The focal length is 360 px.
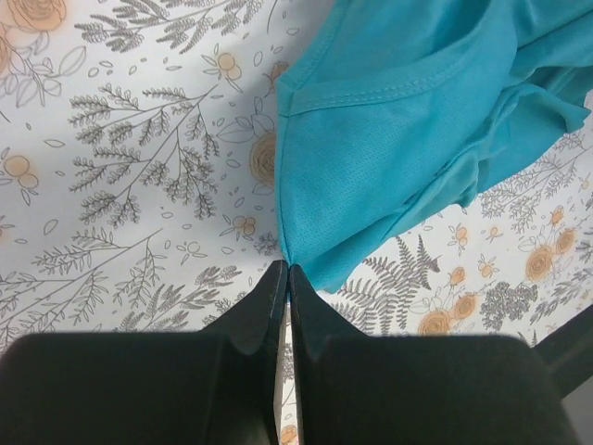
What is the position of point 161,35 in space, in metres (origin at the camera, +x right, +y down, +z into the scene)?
(-0.077, -0.114, 0.216)

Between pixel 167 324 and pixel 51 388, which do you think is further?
pixel 167 324

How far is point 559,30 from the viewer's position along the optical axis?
253mm

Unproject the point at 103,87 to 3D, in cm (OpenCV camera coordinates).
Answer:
(-11.0, -8.2, 21.2)

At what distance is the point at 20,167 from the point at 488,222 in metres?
0.380

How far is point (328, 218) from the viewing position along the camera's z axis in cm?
16.7

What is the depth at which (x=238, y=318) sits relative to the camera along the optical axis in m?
0.087

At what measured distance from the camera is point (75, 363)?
0.031 metres

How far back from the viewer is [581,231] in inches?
16.07

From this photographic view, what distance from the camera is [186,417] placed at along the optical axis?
0.029m

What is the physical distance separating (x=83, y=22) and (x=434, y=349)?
246mm

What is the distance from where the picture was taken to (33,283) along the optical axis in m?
0.226

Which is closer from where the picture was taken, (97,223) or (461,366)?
(461,366)

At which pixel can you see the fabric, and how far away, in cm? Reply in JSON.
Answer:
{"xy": [389, 139], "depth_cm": 17.4}

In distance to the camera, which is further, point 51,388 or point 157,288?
point 157,288

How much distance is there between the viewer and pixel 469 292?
0.368 m

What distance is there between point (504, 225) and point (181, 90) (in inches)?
12.79
